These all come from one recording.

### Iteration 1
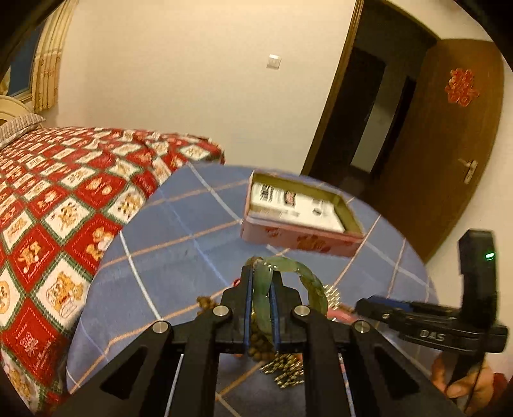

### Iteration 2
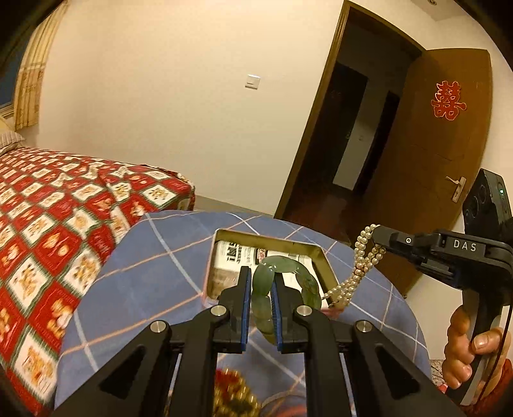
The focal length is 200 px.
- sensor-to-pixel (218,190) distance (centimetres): 150.3
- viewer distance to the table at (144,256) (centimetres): 26.8
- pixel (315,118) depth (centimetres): 120.7
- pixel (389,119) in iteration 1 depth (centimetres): 238.7
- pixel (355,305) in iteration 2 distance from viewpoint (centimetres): 30.5
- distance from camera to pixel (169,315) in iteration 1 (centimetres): 16.3
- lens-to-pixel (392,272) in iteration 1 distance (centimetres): 29.7
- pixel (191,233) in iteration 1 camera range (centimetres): 26.4
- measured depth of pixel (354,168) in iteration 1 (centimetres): 301.2
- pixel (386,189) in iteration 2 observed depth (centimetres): 137.3
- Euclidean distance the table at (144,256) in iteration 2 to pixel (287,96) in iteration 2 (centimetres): 130.8
